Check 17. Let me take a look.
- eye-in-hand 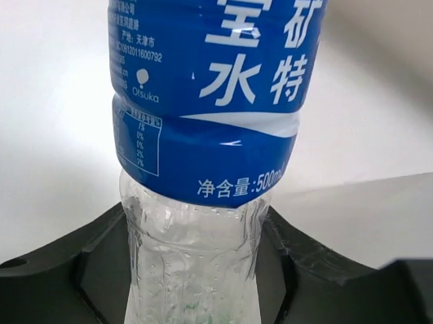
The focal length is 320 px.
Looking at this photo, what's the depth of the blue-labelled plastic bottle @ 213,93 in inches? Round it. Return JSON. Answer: {"estimate_in": 3}
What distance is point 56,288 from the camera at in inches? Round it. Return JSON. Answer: {"estimate_in": 2}
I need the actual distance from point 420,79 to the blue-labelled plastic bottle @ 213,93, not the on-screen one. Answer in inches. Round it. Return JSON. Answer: {"estimate_in": 26}
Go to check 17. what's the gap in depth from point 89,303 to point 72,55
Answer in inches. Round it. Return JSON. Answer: {"estimate_in": 13}
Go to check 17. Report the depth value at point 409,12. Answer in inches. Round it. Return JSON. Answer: {"estimate_in": 19}
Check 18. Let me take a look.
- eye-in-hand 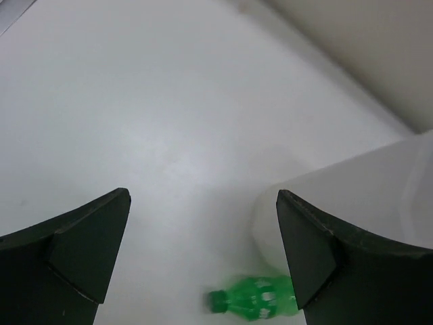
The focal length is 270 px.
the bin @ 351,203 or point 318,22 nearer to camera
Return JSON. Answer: {"estimate": "bin @ 351,203"}
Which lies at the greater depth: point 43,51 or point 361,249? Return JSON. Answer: {"estimate": "point 43,51"}
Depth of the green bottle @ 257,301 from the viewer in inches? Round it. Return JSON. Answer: {"estimate_in": 15}
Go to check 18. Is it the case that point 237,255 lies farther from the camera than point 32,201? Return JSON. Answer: {"estimate": true}
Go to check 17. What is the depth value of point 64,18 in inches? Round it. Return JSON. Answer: {"estimate_in": 16}
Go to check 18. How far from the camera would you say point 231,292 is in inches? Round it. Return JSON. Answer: {"estimate_in": 16}
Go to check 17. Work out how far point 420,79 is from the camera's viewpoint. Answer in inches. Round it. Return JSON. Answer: {"estimate_in": 24}
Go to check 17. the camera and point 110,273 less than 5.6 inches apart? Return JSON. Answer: {"estimate": true}
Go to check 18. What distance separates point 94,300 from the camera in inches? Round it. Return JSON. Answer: {"estimate_in": 4}
